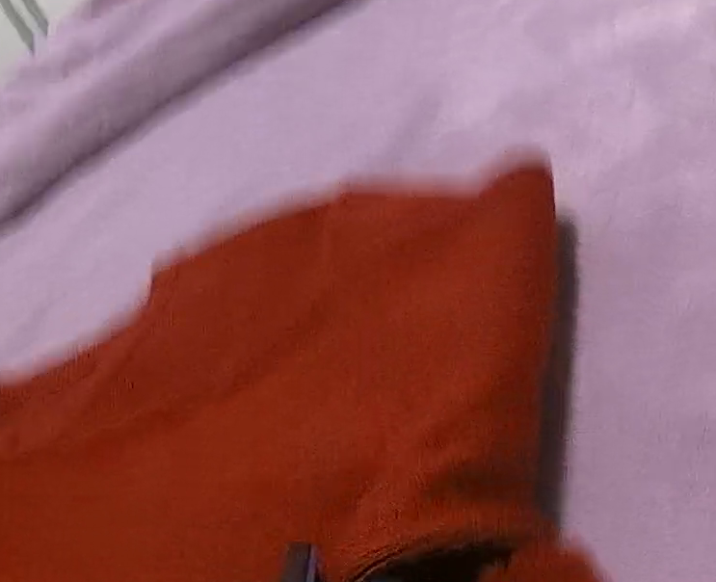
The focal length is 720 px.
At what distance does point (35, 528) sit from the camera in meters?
0.203

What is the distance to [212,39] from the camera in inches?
25.10

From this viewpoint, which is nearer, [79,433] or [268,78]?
[79,433]

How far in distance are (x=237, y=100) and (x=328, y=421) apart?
0.430 meters

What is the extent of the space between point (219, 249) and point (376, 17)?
13.52 inches

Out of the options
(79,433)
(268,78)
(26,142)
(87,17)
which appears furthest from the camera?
(87,17)

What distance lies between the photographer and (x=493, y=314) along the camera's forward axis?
0.183m

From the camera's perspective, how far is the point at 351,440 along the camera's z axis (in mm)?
174

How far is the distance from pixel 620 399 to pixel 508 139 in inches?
6.43

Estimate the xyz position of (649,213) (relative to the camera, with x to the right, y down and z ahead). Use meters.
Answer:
(0.095, -0.028, 0.224)

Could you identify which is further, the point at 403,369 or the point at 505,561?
the point at 403,369

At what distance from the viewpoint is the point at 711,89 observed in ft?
0.878

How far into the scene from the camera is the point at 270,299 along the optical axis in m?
0.267

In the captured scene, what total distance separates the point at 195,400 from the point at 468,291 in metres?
0.105

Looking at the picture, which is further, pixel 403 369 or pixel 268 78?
pixel 268 78

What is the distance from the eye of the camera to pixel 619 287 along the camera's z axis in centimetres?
20.3

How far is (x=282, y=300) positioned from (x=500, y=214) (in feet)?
0.287

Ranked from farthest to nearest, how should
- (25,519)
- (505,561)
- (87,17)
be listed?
(87,17)
(25,519)
(505,561)

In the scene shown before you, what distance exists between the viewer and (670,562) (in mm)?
130

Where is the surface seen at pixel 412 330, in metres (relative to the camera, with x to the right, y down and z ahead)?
(0.015, 0.010, 0.191)

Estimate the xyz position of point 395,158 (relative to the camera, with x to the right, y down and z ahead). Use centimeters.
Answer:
(1.8, -6.3, 33.8)

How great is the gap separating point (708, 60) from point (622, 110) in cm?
5.5

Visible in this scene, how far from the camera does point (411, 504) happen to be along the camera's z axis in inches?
4.98
